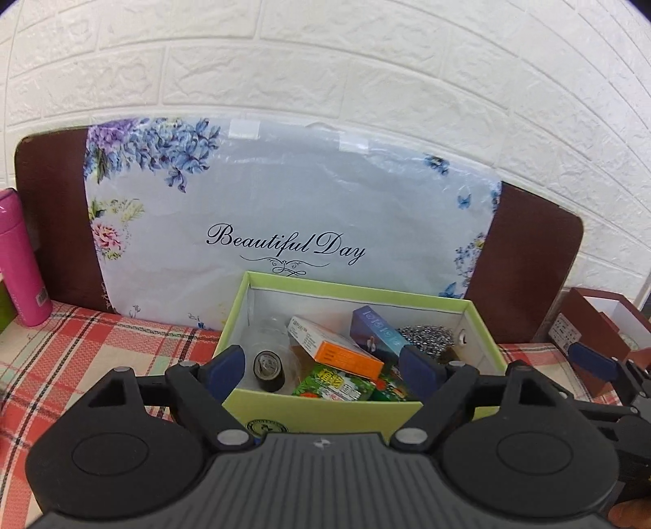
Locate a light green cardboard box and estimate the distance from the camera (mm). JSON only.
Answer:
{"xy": [326, 411], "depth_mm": 210}

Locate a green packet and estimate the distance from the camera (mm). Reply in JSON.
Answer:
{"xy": [334, 385], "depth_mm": 251}

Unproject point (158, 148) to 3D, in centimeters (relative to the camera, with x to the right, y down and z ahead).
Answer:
(-16.4, -12.8, 25.3)

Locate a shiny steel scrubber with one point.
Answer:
(427,338)

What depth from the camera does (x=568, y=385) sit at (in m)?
0.34

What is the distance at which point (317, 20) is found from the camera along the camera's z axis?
22.1 cm

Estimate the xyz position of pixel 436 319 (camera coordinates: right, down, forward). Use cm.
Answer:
(14.5, 5.5, 36.0)

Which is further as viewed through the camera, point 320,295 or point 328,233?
point 320,295

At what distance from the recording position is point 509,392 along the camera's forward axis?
73 millimetres

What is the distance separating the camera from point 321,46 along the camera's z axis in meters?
0.24

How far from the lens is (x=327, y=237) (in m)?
0.32

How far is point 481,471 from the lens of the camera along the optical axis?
0.04m

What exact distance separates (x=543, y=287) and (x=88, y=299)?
2.259ft

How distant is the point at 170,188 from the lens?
0.904ft

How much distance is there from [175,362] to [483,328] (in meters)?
0.35

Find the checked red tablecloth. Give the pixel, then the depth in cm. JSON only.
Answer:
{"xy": [81, 346], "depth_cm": 28.5}

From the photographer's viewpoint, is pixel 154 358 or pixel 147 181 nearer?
pixel 147 181

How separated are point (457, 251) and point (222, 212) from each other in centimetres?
27.3

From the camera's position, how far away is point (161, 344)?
1.071ft

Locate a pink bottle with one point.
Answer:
(20, 261)

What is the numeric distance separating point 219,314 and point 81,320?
0.21 meters

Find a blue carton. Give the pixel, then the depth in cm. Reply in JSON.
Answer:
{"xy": [379, 334], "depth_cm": 29.3}

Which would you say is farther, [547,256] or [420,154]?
[547,256]
